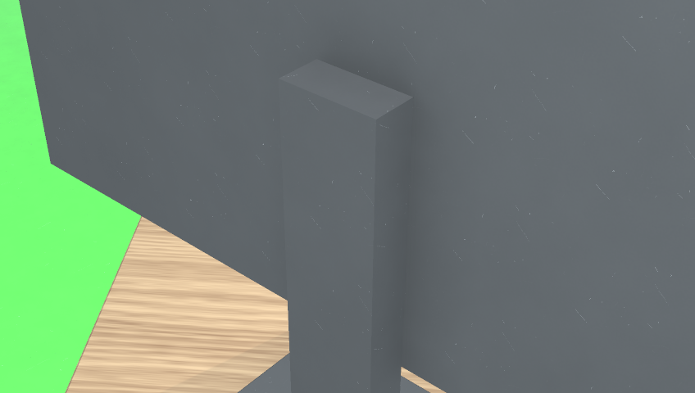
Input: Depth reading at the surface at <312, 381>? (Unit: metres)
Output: 0.529 metres
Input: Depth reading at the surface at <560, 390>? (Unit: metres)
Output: 0.447 metres
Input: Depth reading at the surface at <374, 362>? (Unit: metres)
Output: 0.489 metres
